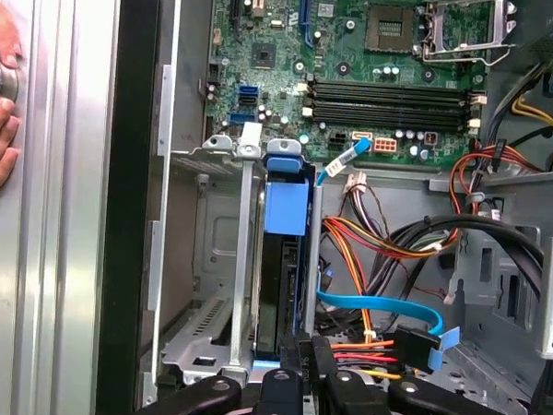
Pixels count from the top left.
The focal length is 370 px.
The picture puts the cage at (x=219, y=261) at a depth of 34.3cm.
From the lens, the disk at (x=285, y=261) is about 19.1cm away.
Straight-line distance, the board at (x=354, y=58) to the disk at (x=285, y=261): 21.8cm.
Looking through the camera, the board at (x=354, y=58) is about 32.3cm away.
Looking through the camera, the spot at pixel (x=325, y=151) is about 32.5cm away.
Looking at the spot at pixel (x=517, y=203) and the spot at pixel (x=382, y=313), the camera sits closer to the spot at pixel (x=517, y=203).
